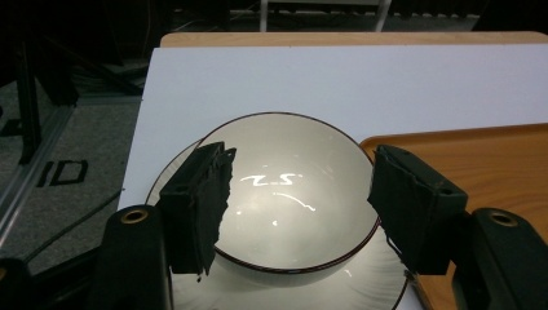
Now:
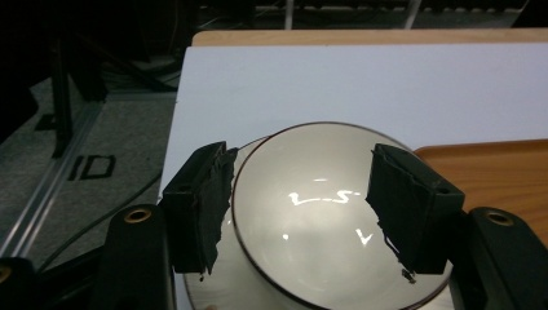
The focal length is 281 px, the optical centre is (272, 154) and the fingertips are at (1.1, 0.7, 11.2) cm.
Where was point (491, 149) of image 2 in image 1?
[436, 137]
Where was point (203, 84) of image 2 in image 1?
[169, 84]
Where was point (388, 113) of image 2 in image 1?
[345, 106]
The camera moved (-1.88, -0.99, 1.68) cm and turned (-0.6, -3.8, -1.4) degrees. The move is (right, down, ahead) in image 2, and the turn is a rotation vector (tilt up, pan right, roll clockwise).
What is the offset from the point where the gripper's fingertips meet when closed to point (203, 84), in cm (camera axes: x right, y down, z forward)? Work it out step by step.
In image 1: (169, 84)
Lens distortion: small
With the camera's turn undone = (169, 84) rotated by (0.6, 3.8, 1.4) degrees = (191, 80)
Disparity in x = 191 − 203 = -12 px
Pixels from centre = 191 − 272 = -81 px
Depth = (focal length × move right − pixels from centre × move ahead) / disparity = (281 × (-1.88) − (-81) × 1.68) / (-12) = (-528.28 − (-136.08)) / (-12) = -392.2 / (-12) = 32.7 cm
Right of the camera = (x − centre x) × depth / focal length = (203 − 272) × 32.7 / 281 = -8.0 cm
Down from the camera = (y − centre y) × depth / focal length = (84 − 154) × 32.7 / 281 = -8.1 cm
From the fingertips = (right, down, depth) − fingertips = (-8.0, -8.1, 32.7) − (1.1, 0.7, 11.2) = (-9.1, -8.8, 21.5) cm
Is that point where the fingertips would close? no
